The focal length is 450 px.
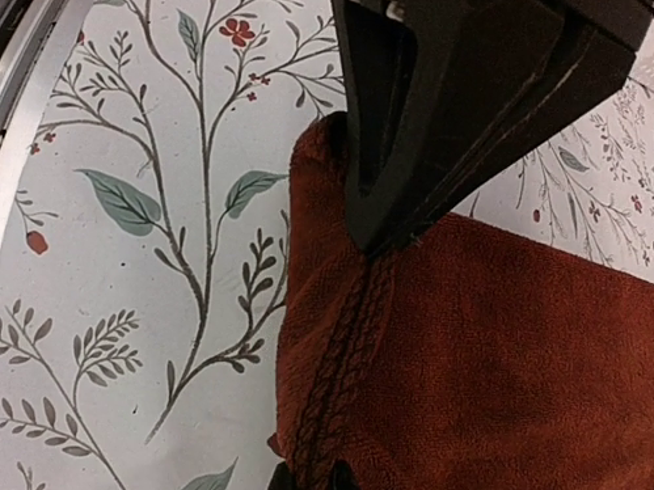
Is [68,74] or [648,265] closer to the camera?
[68,74]

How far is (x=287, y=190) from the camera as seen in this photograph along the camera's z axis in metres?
0.165

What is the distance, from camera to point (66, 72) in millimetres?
140

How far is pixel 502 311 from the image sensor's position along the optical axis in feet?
0.587

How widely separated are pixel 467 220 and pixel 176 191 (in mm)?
119

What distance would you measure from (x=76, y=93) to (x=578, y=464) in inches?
10.65

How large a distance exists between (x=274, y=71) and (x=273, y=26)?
0.089 ft

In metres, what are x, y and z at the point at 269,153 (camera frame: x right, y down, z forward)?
(-0.022, -0.035, 0.166)

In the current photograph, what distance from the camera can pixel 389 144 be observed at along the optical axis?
11.1 cm

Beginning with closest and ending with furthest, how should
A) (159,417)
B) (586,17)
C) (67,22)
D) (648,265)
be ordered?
(586,17) < (159,417) < (67,22) < (648,265)

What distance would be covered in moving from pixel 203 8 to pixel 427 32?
0.147 metres

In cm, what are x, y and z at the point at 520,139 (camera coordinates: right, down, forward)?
(4.0, -2.2, 8.4)

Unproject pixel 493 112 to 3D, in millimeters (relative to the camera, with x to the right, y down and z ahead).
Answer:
(31, -24, 76)

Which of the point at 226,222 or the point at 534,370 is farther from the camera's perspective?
the point at 534,370

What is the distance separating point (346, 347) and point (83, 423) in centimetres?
8.3

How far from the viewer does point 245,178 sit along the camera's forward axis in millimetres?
160

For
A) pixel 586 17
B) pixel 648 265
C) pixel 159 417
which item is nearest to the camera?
pixel 586 17

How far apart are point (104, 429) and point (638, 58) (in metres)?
0.506

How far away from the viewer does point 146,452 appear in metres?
0.119

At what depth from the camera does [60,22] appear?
148 mm

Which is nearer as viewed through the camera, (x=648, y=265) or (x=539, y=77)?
(x=539, y=77)

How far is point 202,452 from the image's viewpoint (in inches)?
4.96

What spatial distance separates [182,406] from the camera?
0.419 feet
